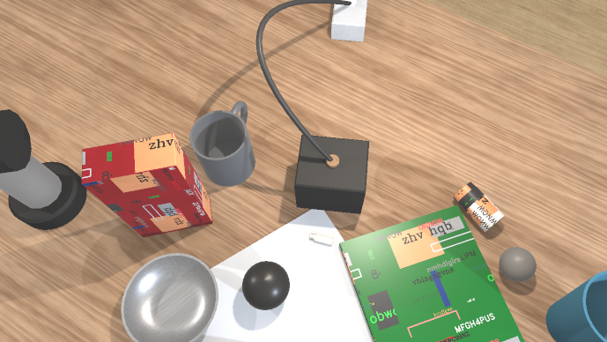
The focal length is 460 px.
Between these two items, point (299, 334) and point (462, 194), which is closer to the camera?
point (299, 334)

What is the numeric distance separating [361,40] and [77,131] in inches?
18.02

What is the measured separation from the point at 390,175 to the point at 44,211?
1.494ft

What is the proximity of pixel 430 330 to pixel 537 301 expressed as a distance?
0.145 m

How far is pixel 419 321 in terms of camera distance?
0.545 meters

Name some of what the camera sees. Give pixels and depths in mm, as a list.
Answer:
- box (147, 184): 482 mm
- ball (517, 264): 540 mm
- battery (478, 206): 582 mm

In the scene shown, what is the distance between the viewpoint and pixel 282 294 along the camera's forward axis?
53.2cm

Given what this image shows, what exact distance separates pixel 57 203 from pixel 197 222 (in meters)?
0.178

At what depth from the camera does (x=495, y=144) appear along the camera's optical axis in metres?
0.655

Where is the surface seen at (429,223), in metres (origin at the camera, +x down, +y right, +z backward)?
(0.069, 0.167, -0.597)

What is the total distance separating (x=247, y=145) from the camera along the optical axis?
0.587 m

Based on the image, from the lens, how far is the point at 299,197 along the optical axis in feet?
1.929

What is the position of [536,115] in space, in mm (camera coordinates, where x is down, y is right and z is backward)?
(-85, 354, -675)

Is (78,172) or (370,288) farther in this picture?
(78,172)

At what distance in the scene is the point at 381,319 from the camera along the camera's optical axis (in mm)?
548

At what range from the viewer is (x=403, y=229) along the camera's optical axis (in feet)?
1.950

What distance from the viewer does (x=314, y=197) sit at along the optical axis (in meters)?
0.582
